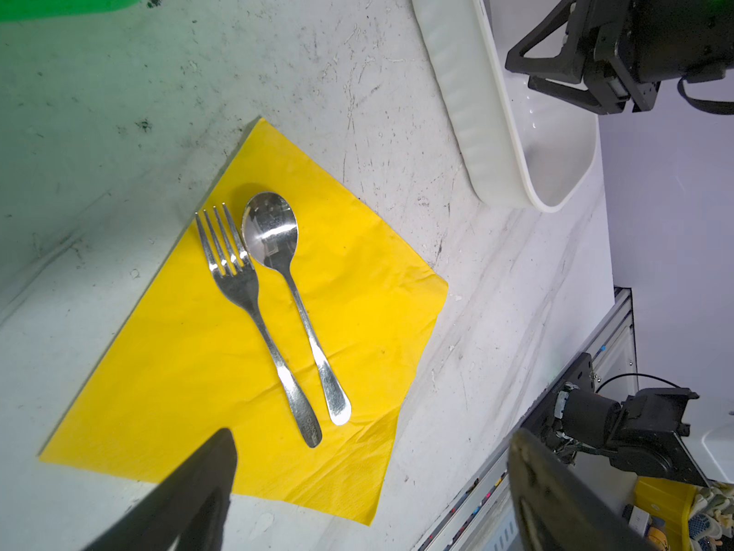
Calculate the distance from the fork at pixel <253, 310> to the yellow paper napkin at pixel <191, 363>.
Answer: roughly 42 millimetres
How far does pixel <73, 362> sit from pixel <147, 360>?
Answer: Around 29 millimetres.
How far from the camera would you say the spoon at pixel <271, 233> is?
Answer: About 189 millimetres.
